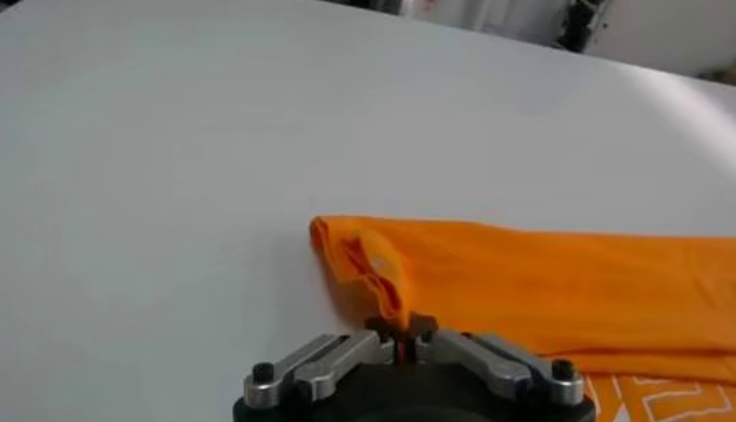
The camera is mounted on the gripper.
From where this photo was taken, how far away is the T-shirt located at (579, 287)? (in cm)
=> About 28.7 centimeters
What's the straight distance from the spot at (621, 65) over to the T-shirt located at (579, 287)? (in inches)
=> About 20.0 inches
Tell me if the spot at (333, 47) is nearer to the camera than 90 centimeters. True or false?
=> True
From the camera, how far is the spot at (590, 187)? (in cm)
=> About 38.5 centimeters
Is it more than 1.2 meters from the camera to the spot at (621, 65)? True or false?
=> False
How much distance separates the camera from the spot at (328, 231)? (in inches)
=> About 10.6 inches
